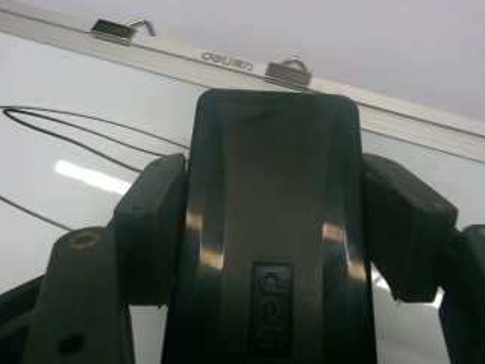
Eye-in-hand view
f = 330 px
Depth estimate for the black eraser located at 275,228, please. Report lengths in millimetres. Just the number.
80

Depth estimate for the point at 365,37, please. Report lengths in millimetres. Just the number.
159

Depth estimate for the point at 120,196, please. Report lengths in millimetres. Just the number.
120

